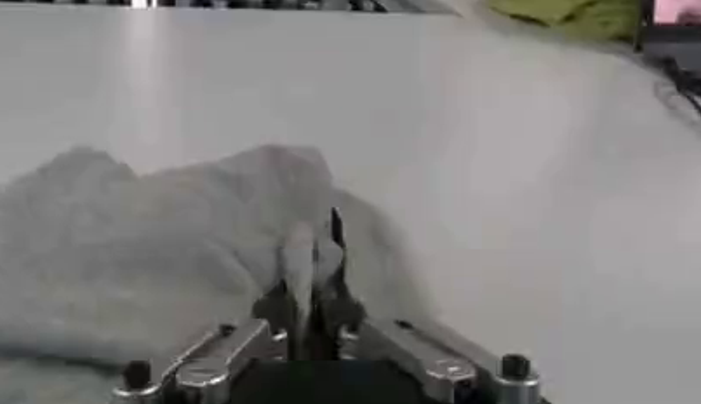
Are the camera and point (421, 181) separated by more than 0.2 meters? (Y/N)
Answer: Y
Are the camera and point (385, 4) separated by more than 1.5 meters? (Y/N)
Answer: N
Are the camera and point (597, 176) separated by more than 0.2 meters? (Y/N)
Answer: Y
